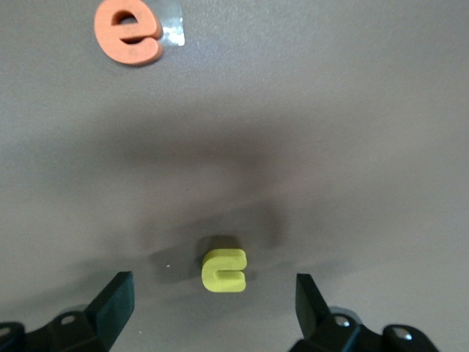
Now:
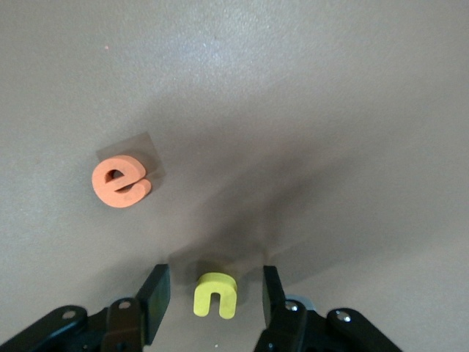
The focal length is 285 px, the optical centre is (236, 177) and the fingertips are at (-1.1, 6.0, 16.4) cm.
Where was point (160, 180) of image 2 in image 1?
[173, 48]
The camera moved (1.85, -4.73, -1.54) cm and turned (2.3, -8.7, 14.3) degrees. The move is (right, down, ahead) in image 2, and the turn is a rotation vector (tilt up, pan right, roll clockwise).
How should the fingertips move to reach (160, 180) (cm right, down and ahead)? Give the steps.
Match in image 1: (173, 48)
Lens distortion: small
Without the rotation = (173, 48) rotated by (-2.3, 8.7, -14.3) degrees = (190, 78)
Disparity in y = 78 − 180 = -102 px
Pixels from centre = 78 − 177 = -99 px
Depth = (focal length × move down − pixels from centre × move ahead) / disparity = (285 × (-4.73) − (-99) × (-1.54)) / (-102) = (-1348.05 − 152.46) / (-102) = -1500.51 / (-102) = 14.7 cm
Right of the camera = (x − centre x) × depth / focal length = (160 − 236) × 14.7 / 285 = -3.9 cm
Down from the camera = (y − centre y) × depth / focal length = (180 − 177) × 14.7 / 285 = 0.2 cm
Offset = (right, down, depth) − fingertips = (-3.9, 0.2, 14.7) − (-1.1, 6.0, 16.4) = (-2.8, -5.8, -1.7) cm
Between the fingers? no
